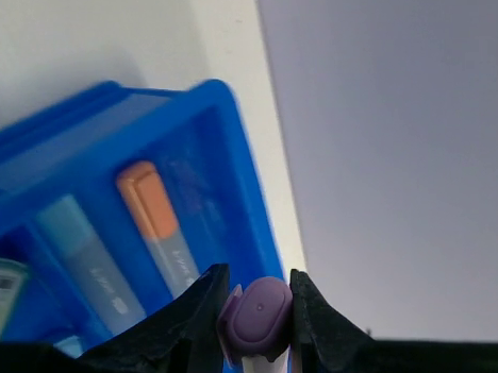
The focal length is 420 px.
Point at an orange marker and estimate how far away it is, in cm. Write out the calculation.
Pixel: (140, 186)
Edge pixels: (143, 236), (177, 219)
Span in pixels = sqrt((177 - 143)**2 + (236 - 219)**2) = 38 px
Actual span ~ 2.2 cm
Depth = focal length * actual span / span in pixels = 420 * 2.2 / 38 = 24.3 cm
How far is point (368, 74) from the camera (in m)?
0.267
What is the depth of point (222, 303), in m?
0.131
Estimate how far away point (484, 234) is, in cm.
27.9
